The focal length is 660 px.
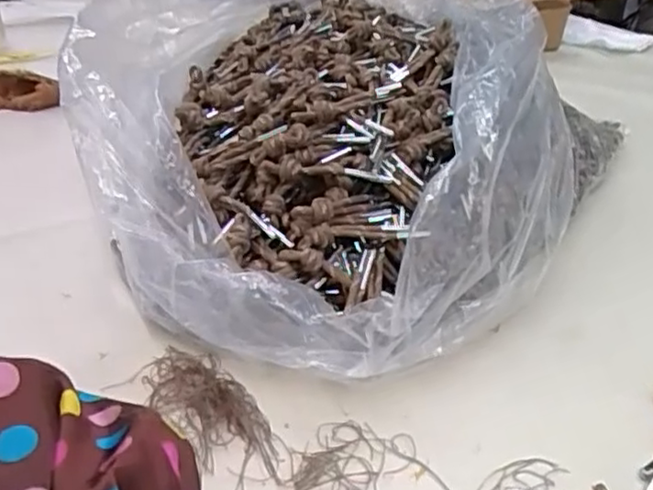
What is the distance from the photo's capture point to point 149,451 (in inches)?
10.34

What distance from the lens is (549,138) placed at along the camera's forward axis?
0.528 metres

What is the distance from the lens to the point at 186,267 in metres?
0.392

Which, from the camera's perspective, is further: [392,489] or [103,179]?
[103,179]

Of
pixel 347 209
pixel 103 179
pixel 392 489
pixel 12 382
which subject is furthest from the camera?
pixel 347 209

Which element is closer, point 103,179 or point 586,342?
point 103,179

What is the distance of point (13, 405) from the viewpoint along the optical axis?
292 millimetres

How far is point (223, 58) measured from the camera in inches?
27.45

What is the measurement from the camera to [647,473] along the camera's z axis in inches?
14.73

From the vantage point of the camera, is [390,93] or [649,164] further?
[649,164]

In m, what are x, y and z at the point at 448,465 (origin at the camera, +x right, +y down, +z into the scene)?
(0.068, 0.122, 0.375)

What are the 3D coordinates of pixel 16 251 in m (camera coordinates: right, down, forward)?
(-0.247, 0.005, 0.527)

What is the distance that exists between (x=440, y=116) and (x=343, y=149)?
87 mm

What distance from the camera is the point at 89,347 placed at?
17.19 inches

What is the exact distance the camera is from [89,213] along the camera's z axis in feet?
1.836

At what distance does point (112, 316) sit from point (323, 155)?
7.34 inches

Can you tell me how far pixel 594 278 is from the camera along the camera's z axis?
53.4 centimetres

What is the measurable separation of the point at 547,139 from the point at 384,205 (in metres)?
0.151

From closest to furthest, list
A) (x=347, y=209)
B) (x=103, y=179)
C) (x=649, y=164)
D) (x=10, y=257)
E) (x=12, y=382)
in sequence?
(x=12, y=382) < (x=103, y=179) < (x=347, y=209) < (x=10, y=257) < (x=649, y=164)

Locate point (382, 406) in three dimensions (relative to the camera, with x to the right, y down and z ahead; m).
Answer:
(0.034, 0.096, 0.401)

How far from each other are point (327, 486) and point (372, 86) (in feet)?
1.006

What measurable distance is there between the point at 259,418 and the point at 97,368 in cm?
11.5

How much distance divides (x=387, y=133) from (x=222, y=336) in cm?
19.7
